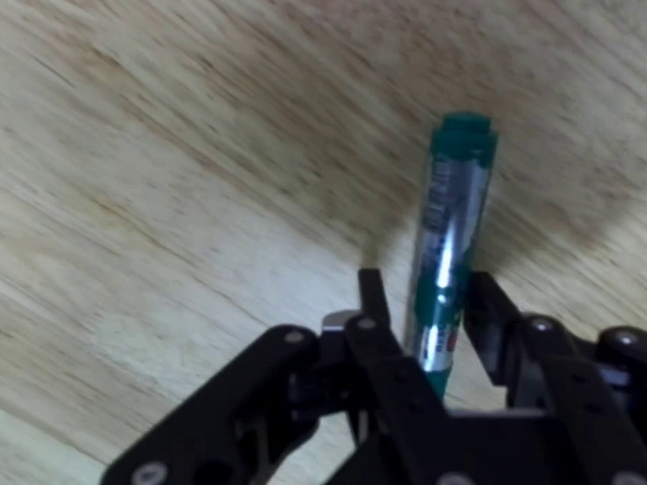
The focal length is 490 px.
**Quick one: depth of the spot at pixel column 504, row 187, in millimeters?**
161 millimetres

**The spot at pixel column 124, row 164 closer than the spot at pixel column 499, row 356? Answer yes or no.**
no

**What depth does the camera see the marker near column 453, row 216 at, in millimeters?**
148 millimetres

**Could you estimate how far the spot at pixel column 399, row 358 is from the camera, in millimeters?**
104 millimetres

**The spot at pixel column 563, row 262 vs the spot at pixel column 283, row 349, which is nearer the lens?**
the spot at pixel column 283, row 349

